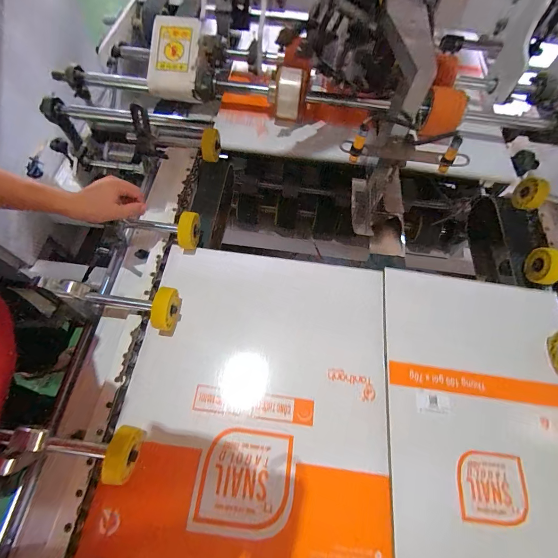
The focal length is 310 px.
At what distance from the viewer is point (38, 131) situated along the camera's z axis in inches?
51.51

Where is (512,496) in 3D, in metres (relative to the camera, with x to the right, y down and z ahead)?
(0.372, 0.346, 0.505)

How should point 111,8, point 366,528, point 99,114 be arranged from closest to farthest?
point 366,528 < point 99,114 < point 111,8

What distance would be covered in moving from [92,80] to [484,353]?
151.6 centimetres

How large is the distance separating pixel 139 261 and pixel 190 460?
1.341 feet

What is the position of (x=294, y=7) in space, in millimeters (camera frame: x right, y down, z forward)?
(43, -773, 869)

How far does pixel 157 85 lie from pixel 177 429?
846mm

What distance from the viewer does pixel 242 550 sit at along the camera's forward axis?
46.5 cm

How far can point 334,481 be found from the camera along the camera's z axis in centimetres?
50.3

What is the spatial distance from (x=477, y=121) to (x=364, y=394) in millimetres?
855

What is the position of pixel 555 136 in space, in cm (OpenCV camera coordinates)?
(76.5, -39.5, 86.1)

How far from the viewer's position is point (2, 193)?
1.504 feet

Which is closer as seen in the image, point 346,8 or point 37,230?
point 346,8

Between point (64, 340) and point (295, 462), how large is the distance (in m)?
0.478

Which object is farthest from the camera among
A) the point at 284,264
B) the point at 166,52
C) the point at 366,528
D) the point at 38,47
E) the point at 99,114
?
the point at 38,47

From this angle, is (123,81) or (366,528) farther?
(123,81)

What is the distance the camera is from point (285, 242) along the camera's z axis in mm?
1283

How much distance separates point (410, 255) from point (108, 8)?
164.5cm

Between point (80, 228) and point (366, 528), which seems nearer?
point (366, 528)

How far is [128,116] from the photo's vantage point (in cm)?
99.4

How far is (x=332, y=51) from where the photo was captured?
69.1cm

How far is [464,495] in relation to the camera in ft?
1.682

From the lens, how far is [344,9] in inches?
26.95
